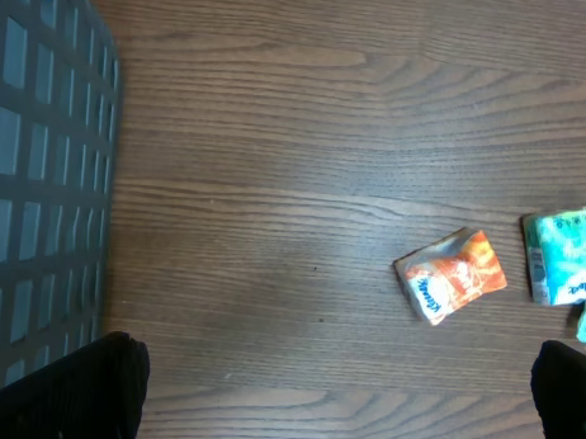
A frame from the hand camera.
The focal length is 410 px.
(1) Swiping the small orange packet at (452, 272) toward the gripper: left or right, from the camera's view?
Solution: Left.
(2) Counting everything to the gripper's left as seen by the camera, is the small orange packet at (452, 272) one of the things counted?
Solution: No.
